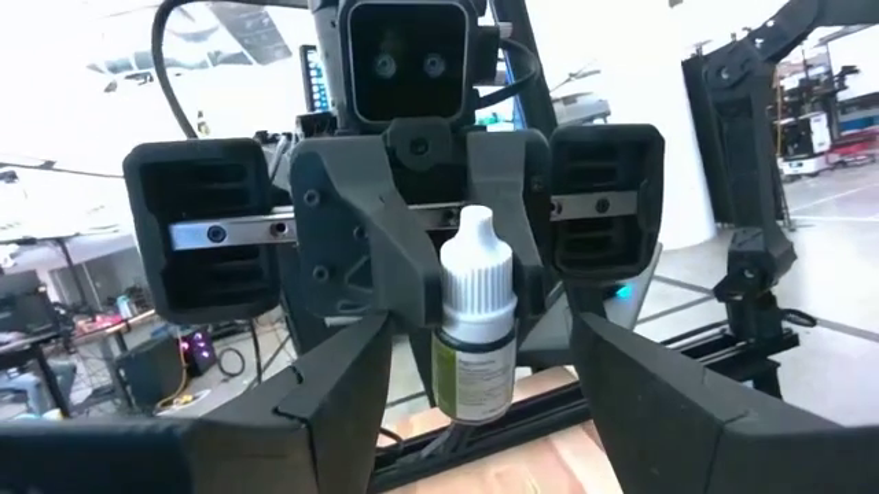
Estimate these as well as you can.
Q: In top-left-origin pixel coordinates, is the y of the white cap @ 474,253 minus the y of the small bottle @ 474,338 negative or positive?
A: negative
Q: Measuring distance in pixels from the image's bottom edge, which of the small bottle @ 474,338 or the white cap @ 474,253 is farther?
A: the white cap
